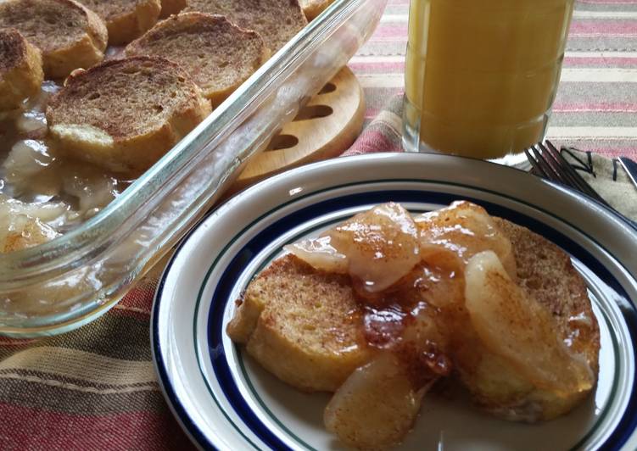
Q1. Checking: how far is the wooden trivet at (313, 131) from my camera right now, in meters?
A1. roughly 0.550 m

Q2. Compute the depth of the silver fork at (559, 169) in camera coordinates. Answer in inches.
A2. roughly 19.2 in

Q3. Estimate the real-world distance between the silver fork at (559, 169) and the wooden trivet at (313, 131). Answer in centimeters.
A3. roughly 12.9 cm

